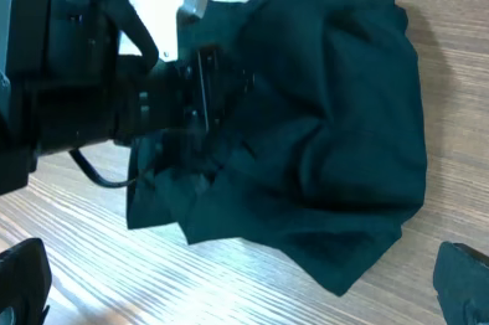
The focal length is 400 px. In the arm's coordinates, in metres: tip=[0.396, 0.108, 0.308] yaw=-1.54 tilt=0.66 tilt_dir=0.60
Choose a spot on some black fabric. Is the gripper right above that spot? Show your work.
Black fabric: at (302, 182)
Going straight down, the gripper lands at: (376, 188)
Offset right in the picture ≈ -0.066 m
Offset up in the picture ≈ 0.003 m
Picture right, in the arm's axes = (cos(yaw), sin(yaw)) = (cos(-1.54), sin(-1.54)) = (0.031, -1.000)
Picture up, in the arm's axes = (-sin(yaw), cos(yaw)) = (1.000, 0.031)
Move = offset right · picture right + offset up · picture up = -0.066 · (0.031, -1.000) + 0.003 · (1.000, 0.031) = (0.001, 0.066) m
New position = tip + move = (0.396, 0.108) + (0.001, 0.066) = (0.397, 0.174) m
Distance to move = √(0.001² + 0.066²) = 0.066 m
Lined up (within 0.02 m)? 0.066 ≥ 0.02, so no
